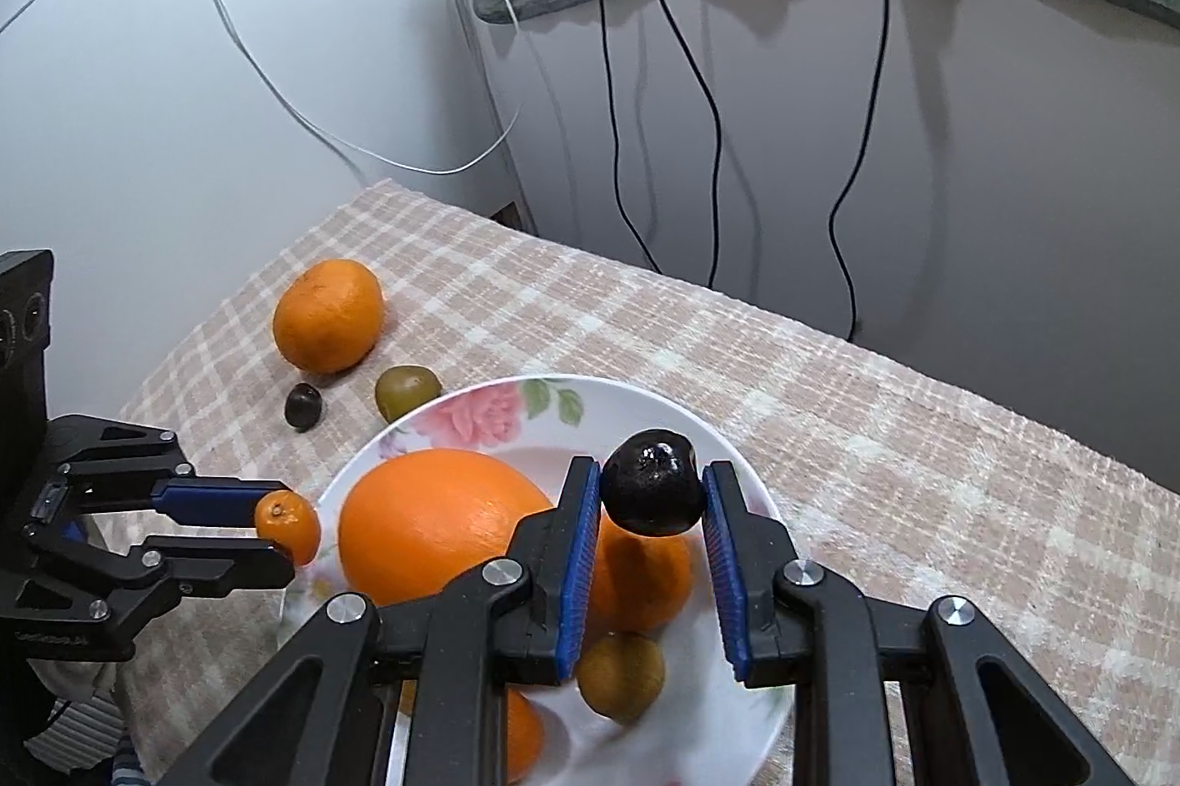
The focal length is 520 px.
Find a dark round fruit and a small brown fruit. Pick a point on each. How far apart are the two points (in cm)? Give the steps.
Dark round fruit: at (651, 492), depth ≈ 10.8 cm
Small brown fruit: at (622, 676), depth ≈ 12.0 cm
Gap across the image ≈ 6.0 cm
Depth gap = 12.0 - 10.8 = 1.2 cm
Straight-line distance = sqrt(gap across the image^2 + depth gap^2) = sqrt(6.0^2 + 1.2^2) = 6.1 cm
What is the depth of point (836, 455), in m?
0.19
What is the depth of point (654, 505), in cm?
10.8
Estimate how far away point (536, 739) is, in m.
0.11
